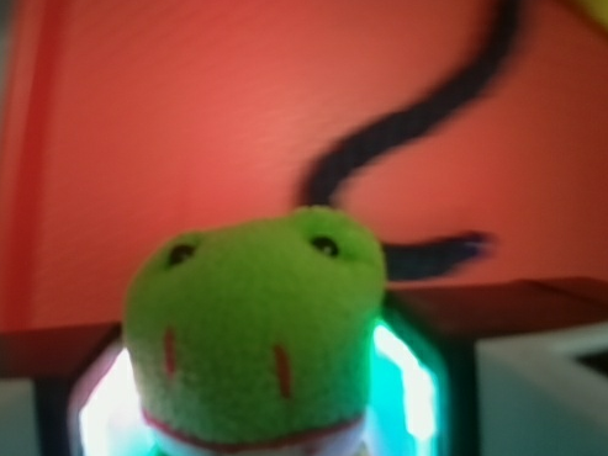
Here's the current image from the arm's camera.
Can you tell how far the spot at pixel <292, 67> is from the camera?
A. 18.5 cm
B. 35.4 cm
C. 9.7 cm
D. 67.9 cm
A
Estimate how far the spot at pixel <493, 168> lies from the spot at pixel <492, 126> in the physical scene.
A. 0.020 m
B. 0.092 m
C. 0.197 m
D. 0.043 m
A
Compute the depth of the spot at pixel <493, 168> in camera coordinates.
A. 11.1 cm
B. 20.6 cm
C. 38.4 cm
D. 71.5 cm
B
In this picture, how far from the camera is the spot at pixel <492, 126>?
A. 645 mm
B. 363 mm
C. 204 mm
C
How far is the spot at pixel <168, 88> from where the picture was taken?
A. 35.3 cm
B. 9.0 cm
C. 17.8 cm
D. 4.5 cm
C
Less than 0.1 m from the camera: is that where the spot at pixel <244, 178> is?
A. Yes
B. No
B
